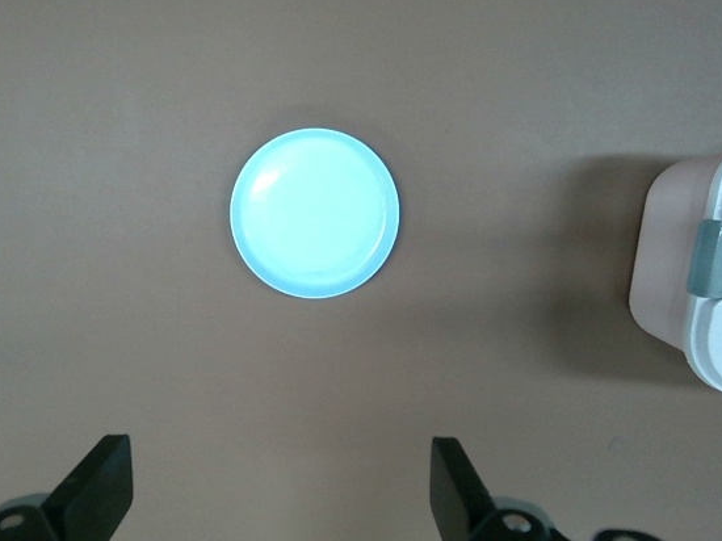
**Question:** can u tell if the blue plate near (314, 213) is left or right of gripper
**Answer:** Right.

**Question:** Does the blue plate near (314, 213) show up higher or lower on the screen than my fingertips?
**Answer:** In the picture, the blue plate near (314, 213) appears higher than the fingertips.

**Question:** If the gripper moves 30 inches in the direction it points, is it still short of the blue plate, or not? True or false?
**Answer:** False

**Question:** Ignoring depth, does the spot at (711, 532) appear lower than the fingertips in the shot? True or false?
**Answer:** True.

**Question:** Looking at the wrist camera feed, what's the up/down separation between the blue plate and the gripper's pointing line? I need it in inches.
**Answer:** 3.7 inches up relative to the gripper axis.

